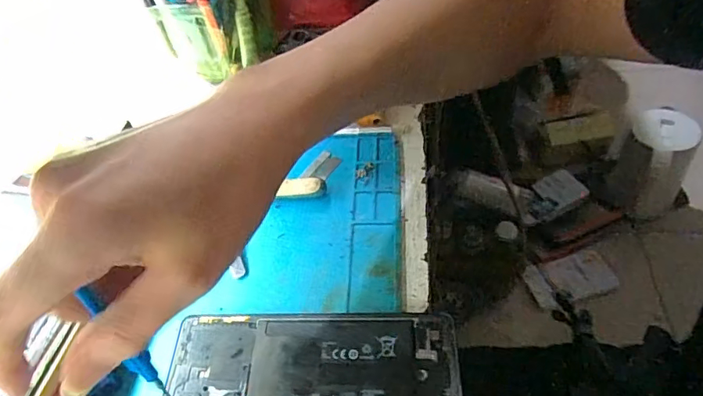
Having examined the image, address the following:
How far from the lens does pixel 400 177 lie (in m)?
0.368

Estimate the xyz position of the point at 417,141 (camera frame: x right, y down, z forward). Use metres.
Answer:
(0.049, -0.043, 0.390)

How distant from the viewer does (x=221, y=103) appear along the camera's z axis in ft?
0.711

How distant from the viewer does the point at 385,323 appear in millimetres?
286

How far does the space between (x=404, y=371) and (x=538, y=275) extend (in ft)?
3.405

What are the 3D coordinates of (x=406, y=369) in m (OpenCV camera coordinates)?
(0.028, 0.090, 0.268)

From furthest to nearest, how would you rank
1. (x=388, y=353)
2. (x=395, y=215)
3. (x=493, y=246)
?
(x=493, y=246) → (x=395, y=215) → (x=388, y=353)

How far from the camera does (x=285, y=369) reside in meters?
0.272

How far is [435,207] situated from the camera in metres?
1.106

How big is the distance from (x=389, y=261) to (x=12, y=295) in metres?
0.214

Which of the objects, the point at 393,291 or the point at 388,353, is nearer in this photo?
the point at 388,353

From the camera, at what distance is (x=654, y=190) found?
4.158 ft

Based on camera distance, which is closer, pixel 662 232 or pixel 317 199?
pixel 317 199

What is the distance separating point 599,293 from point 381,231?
1.035m

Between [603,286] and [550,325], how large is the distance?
0.162 metres

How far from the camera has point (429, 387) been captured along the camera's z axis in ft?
0.858

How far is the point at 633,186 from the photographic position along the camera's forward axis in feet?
4.176

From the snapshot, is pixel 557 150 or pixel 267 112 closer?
pixel 267 112

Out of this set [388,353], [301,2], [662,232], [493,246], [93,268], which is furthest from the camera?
[662,232]

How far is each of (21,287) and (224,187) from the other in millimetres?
79

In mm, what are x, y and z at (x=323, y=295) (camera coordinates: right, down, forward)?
(-18, 61, 312)

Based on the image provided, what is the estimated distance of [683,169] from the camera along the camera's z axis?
1.222 meters

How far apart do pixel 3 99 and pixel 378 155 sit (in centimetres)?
28.9
